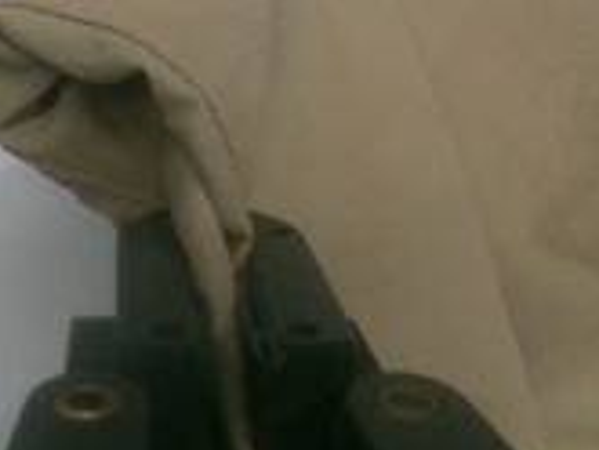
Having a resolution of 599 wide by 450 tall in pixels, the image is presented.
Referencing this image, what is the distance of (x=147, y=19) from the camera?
9.1 cm

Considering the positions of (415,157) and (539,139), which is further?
(539,139)

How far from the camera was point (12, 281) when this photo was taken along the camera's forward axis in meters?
0.186

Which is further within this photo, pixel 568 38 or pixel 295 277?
pixel 568 38

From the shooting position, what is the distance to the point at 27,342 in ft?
0.607

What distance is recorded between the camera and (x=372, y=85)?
0.525 feet

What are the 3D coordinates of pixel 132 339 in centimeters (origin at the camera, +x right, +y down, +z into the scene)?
(-1.7, 1.1, 7.7)

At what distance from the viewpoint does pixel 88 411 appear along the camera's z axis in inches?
2.64

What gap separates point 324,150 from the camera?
14.2 centimetres

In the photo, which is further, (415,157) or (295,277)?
(415,157)

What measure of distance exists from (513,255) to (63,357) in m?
0.109

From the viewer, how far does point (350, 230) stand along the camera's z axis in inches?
5.59

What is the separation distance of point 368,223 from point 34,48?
0.247ft

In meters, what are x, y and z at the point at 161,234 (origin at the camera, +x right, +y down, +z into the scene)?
(-0.018, 0.001, 0.100)

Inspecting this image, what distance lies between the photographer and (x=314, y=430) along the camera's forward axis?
0.082 m

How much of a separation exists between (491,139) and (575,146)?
0.020m

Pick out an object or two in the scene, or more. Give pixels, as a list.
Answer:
- tan fabric [157,136]

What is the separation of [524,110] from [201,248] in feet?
0.435
